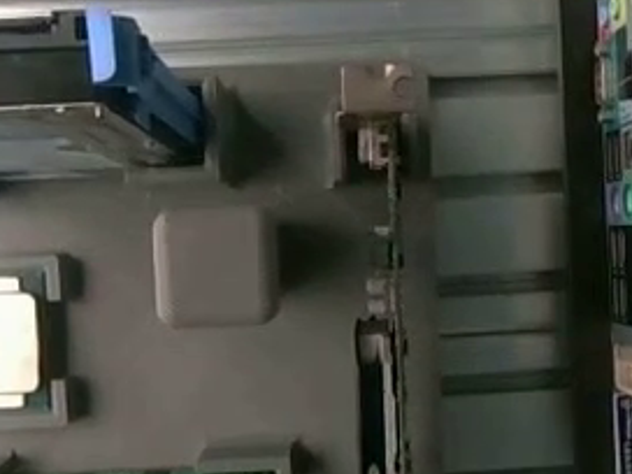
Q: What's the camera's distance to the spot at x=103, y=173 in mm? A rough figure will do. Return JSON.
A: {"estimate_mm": 339}
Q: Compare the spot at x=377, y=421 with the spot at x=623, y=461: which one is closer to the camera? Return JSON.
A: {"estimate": "spot at x=377, y=421"}
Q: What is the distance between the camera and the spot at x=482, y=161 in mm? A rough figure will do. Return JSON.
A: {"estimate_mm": 366}
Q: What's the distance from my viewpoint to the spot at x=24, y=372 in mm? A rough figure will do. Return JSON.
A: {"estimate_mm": 347}
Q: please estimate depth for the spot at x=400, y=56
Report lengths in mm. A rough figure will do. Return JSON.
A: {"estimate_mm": 368}
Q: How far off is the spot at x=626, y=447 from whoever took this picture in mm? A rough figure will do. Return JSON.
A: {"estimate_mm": 346}
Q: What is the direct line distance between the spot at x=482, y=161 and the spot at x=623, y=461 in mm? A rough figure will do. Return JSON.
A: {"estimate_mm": 130}
